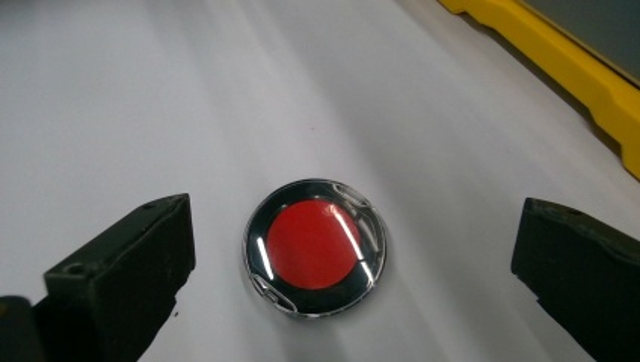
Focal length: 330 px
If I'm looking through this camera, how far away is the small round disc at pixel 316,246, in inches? About 5.7 inches.
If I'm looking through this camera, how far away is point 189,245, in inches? About 3.5 inches.
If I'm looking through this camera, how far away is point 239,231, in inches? About 6.0 inches.
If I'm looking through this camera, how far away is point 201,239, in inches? About 6.0 inches.
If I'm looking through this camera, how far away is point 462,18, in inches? About 8.8 inches.
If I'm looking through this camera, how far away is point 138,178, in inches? About 6.6 inches.
